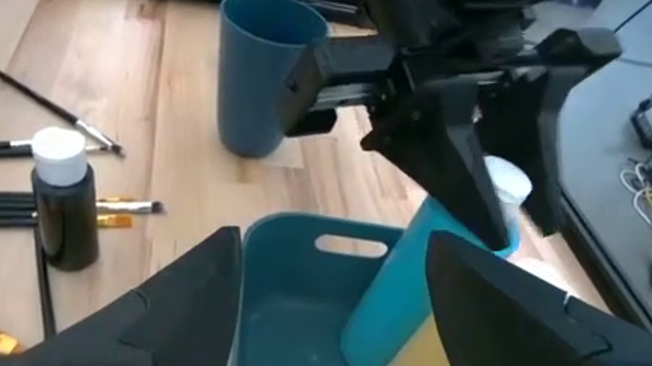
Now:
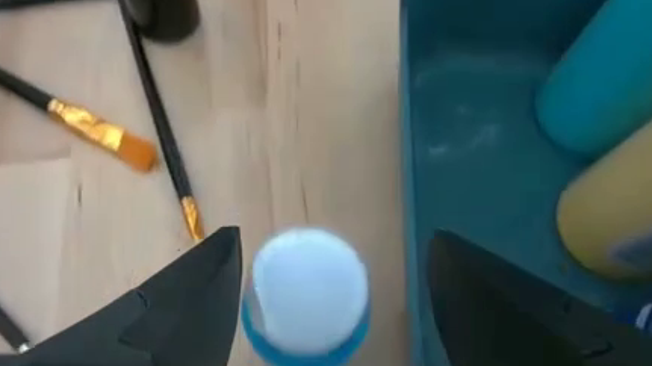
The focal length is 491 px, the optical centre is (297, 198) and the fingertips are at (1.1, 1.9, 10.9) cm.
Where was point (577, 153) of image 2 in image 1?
out of view
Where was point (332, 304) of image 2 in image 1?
out of view
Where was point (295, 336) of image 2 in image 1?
out of view
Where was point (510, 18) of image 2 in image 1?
[319, 280]
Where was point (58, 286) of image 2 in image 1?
out of view
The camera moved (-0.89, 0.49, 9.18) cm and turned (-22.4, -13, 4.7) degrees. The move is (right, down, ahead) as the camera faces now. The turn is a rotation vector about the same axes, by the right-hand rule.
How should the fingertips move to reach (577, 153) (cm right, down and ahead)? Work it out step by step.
Same point in image 1: out of view, so can't triangulate
Depth by eye: about 22.1 cm
Right of the camera = (x - centre x) * depth / focal length = (577 - 297) * 22.1 / 491 = 12.6 cm
Down from the camera = (y - centre y) * depth / focal length = (153 - 198) * 22.1 / 491 = -2.0 cm
From the fingertips = (right, down, depth) - fingertips = (12.6, -2.0, 22.1) - (1.1, 1.9, 10.9) = (11.5, -3.9, 11.2) cm
Is that point where the fingertips would close? no
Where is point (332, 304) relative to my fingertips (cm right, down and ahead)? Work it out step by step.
Same point in image 1: out of view, so can't triangulate
Depth by eye: about 10.4 cm
Right of the camera = (x - centre x) * depth / focal length = (332 - 297) * 10.4 / 491 = 0.7 cm
Down from the camera = (y - centre y) * depth / focal length = (304 - 198) * 10.4 / 491 = 2.2 cm
From the fingertips = (right, down, depth) - fingertips = (0.7, 2.2, 10.4) - (1.1, 1.9, 10.9) = (-0.4, 0.3, -0.5) cm
Is that point where the fingertips would close? yes
